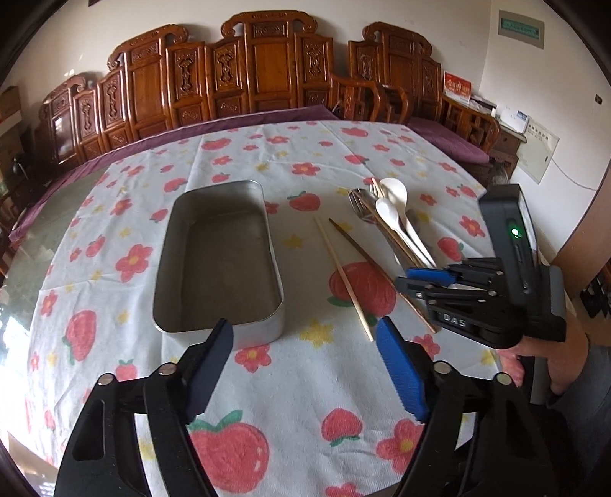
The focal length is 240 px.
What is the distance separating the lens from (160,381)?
0.06 m

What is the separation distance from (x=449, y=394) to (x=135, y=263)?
36.5 cm

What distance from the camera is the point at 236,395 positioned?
176 mm

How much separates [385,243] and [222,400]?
10.74 inches

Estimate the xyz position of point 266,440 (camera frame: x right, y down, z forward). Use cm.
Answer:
(-3.4, 16.2, 15.0)

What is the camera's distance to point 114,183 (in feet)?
1.44

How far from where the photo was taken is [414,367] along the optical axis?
74mm

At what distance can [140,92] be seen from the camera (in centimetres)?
85.4

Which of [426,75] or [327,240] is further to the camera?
[426,75]

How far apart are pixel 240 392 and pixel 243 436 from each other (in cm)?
4.3

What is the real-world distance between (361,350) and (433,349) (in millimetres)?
82

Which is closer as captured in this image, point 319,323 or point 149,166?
point 319,323

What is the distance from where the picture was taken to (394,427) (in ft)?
0.51

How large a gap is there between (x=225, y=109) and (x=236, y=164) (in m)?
0.90

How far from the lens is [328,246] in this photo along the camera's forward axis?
0.995ft

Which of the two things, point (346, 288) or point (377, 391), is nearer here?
point (377, 391)

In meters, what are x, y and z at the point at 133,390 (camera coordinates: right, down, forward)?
(-0.065, 0.052, 0.059)

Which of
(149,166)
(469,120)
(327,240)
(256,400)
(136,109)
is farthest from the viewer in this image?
(469,120)

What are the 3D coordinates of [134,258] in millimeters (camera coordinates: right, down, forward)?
(-251, 12, 279)

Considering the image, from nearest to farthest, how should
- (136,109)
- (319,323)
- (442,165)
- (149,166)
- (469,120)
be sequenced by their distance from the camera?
(319,323) → (149,166) → (442,165) → (136,109) → (469,120)

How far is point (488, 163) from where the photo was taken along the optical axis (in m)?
0.96

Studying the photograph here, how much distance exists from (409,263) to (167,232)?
0.961 ft

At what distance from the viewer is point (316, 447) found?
5.78 inches
